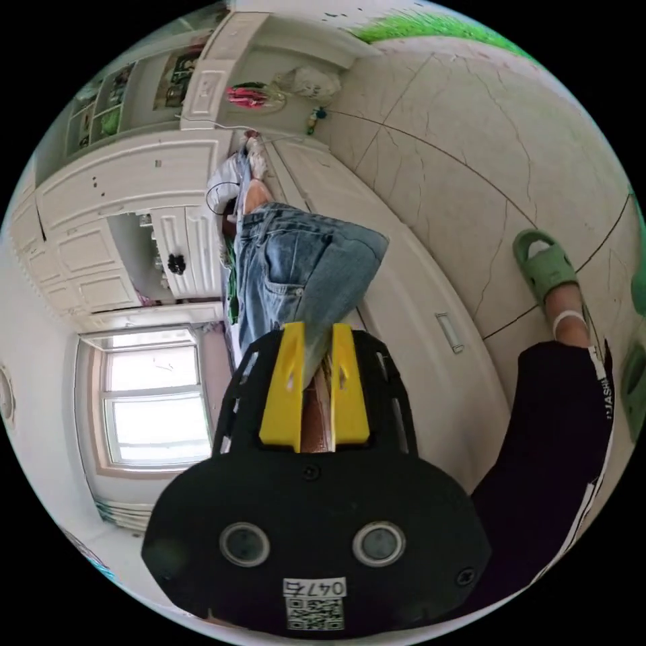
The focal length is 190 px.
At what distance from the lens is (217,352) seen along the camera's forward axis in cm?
227.0

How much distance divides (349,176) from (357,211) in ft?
1.404

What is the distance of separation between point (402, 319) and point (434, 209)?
1.668ft

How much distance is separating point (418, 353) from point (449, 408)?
0.119 metres

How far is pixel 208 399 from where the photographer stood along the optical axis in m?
1.935

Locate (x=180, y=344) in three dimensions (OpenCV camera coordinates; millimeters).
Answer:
(-2127, 230, 2277)

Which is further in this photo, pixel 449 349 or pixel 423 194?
pixel 423 194

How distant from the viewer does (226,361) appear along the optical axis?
2.258 metres

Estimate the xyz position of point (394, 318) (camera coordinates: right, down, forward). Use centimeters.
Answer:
(12.2, -1.7, 32.2)

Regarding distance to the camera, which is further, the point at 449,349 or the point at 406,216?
the point at 406,216

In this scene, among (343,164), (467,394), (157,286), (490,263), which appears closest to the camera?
(467,394)

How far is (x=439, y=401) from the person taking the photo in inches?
10.90

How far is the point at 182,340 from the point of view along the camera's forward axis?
225.7 cm

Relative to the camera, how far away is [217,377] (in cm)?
211.7

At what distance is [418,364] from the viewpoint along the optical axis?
0.973 ft

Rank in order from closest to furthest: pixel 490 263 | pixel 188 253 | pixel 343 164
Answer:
pixel 490 263
pixel 343 164
pixel 188 253

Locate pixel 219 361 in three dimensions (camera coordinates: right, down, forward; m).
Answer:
(-1.394, 0.433, 2.220)

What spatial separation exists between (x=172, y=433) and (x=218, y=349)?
4.387 ft

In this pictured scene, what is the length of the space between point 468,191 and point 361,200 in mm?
371

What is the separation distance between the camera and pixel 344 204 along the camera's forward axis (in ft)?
1.607

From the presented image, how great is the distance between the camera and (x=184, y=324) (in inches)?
76.42

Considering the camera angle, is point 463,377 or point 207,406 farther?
point 207,406

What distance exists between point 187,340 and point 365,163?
112.69 inches
